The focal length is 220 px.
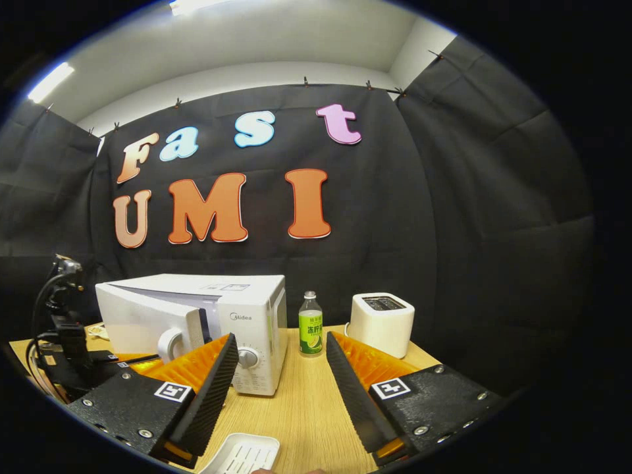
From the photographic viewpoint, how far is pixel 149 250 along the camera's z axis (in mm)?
700

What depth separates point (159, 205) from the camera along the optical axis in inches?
28.09

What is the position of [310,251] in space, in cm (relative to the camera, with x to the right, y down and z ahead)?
(-2.0, 5.8, 76.3)

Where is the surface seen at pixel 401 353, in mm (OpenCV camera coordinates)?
(220, 306, 401)

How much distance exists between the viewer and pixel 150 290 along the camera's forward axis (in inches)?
12.29

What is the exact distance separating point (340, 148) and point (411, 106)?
0.588 meters

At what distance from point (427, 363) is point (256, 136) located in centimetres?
106.7

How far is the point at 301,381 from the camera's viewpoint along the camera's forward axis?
371mm

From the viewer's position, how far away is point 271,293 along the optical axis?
0.353 meters

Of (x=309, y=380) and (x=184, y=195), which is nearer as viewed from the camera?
(x=309, y=380)

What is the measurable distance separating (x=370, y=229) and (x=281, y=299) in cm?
48.4

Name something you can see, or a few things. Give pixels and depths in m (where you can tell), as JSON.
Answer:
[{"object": "empty white tray", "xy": [243, 454]}, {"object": "wooden table", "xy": [310, 408]}, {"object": "white microwave", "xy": [254, 310], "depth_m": 0.285}, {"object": "white toaster", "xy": [380, 322], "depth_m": 0.412}, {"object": "green-labelled bottle", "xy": [310, 324], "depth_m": 0.496}]

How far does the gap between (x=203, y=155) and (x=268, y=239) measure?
0.519 meters

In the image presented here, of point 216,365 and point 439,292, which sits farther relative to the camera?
point 439,292

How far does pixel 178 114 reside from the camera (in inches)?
29.08

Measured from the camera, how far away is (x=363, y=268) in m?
0.773

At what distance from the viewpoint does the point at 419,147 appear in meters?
0.842
